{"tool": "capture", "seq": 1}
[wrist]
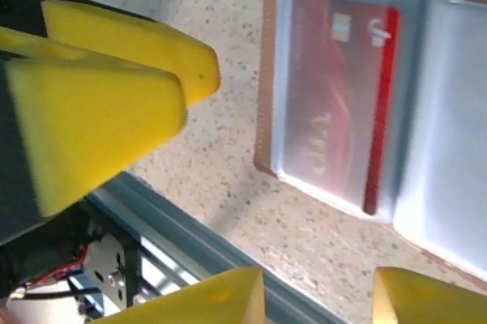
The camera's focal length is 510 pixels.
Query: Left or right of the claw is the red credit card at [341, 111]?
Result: right
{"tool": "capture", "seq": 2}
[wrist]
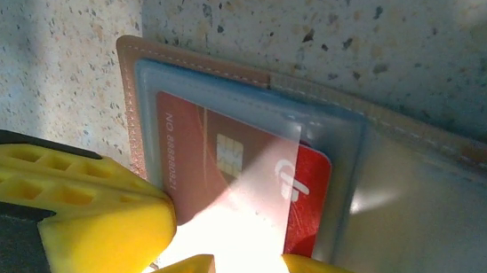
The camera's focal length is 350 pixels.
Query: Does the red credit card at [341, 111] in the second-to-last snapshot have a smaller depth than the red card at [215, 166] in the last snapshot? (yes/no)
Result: no
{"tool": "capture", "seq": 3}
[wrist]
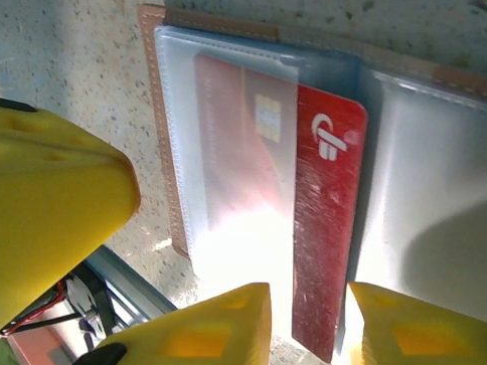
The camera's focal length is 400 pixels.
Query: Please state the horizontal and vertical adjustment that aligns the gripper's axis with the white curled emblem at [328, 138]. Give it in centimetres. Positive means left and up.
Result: [-0.4, 3.7]
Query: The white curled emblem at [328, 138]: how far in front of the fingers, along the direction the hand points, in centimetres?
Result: 1.2
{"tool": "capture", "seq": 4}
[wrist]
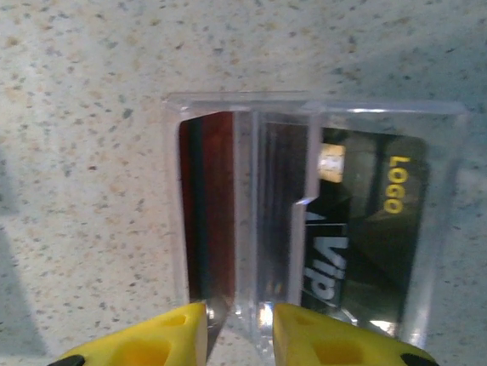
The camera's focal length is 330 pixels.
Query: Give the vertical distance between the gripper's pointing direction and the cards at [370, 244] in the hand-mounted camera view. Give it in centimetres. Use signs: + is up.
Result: 1.9
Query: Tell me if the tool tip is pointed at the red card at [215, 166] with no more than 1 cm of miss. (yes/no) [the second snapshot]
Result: no
